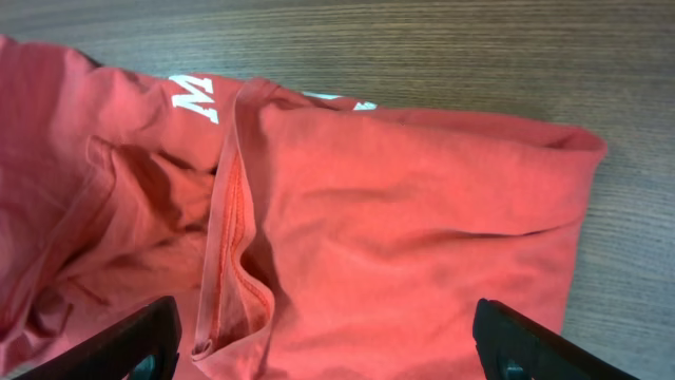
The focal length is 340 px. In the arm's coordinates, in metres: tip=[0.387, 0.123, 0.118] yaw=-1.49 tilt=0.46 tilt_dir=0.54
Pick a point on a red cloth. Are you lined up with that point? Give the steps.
Red cloth: at (383, 214)
Where the gripper would land: (374, 246)
Error right in the image ≈ 0.005 m
Error up in the image ≈ 0.019 m
Image right, in the arm's axes = (cos(yaw), sin(yaw)) = (cos(-1.49), sin(-1.49)) = (0.081, -0.997)
Image up, in the arm's axes = (-sin(yaw), cos(yaw)) = (0.997, 0.081)
Move = error right × image right + error up × image up = 0.005 × (0.081, -0.997) + 0.019 × (0.997, 0.081) = (0.019, -0.003) m
Target = tip + move = (0.387, 0.123) + (0.019, -0.003) = (0.406, 0.120) m
Length of the move = √(0.019² + (-0.003)²) = 0.019 m
Lined up (within 0.02 m)? 0.019 < 0.02, so yes
